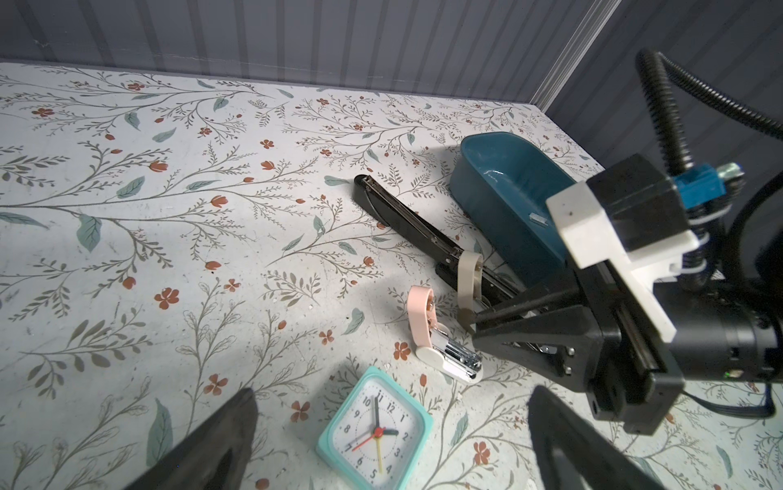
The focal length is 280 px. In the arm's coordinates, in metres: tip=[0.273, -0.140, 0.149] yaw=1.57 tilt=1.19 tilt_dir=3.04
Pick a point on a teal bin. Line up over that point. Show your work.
Teal bin: at (478, 203)
Where the gripper would land: (344, 450)
Gap right in the image ≈ 0.150 m
Gap up in the image ≈ 0.253 m
Image right, in the arm's axes = (cos(yaw), sin(yaw)) = (cos(1.57), sin(1.57)) = (0.001, 1.000)
Image up, in the arm's axes = (-sin(yaw), cos(yaw)) = (-1.000, 0.001)
Move = gap right * image right + gap up * image up = 0.150 * (0.001, 1.000) + 0.253 * (-1.000, 0.001) = (-0.253, 0.150) m
Target = tip + move = (0.273, -0.140) + (-0.253, 0.150) = (0.020, 0.010) m
Length of the move = sqrt((-0.253)^2 + 0.150^2) = 0.294 m
Lined up before moving (within 0.02 m)? 0.294 >= 0.02, so no
